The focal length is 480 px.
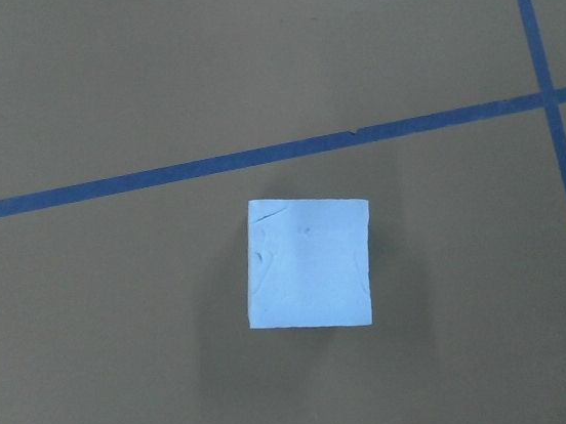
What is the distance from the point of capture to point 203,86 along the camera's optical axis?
29.3 centimetres

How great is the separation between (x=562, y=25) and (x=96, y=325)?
35.4cm

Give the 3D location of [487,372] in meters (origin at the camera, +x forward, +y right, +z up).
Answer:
(0.296, 0.127, -0.100)

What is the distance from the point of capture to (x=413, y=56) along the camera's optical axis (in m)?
0.306

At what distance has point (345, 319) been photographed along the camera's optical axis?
0.753 ft

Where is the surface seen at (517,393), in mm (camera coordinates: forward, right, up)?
(296, 146, -113)

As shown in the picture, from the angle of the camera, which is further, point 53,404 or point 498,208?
point 498,208

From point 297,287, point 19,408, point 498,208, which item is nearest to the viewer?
point 297,287

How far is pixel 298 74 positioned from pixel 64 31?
14.5cm

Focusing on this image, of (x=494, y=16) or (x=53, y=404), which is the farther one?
(x=494, y=16)

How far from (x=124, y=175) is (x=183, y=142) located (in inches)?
1.57

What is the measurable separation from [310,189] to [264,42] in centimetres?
9.7

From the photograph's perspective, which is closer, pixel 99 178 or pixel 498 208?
pixel 99 178

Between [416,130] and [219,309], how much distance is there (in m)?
0.166

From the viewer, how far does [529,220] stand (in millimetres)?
305

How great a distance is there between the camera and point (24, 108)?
282 millimetres

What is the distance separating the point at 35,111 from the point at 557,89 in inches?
13.00

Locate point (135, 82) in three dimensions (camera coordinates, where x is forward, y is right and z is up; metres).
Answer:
(0.289, -0.090, 0.079)

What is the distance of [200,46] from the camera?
29.4 cm

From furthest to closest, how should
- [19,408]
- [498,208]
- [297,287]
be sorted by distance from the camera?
[498,208]
[19,408]
[297,287]

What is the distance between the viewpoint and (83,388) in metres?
0.274

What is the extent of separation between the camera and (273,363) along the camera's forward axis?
0.935ft

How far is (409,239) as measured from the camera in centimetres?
29.8
